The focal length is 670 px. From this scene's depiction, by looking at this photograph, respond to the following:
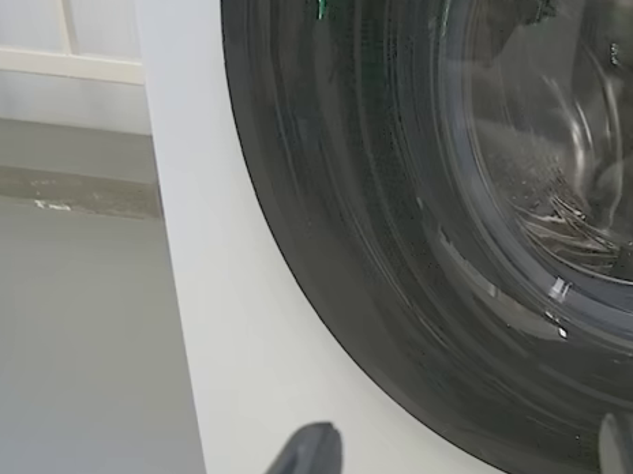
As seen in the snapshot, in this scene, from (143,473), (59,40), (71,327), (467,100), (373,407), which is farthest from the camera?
(59,40)

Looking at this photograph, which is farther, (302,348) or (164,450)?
(164,450)

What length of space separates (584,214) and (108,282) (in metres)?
0.80

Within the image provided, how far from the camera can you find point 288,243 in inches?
13.79

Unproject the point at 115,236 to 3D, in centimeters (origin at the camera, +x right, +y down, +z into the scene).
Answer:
(-29.7, 0.3, 114.6)

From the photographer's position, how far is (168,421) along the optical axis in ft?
2.48

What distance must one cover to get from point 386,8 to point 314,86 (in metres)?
0.05

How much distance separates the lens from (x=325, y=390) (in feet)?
1.35

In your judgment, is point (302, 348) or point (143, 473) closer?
point (302, 348)

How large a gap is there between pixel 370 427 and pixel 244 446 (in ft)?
0.29

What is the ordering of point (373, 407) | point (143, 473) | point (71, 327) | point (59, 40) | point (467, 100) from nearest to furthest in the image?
point (467, 100), point (373, 407), point (143, 473), point (71, 327), point (59, 40)

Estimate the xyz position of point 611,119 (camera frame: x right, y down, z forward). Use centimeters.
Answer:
(14.7, -6.2, 33.0)

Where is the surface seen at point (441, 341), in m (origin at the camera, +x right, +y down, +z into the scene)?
(0.065, 0.055, 0.356)

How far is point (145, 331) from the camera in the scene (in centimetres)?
91.3

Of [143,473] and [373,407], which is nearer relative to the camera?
[373,407]

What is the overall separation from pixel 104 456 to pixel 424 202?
20.05 inches

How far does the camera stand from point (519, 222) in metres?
0.35

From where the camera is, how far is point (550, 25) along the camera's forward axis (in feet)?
1.03

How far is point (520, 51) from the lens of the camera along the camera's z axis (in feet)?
1.06

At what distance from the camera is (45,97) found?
1347mm

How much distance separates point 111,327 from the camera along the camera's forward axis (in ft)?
3.03

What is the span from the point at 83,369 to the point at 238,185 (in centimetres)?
56.1

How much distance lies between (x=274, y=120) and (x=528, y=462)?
0.22 metres
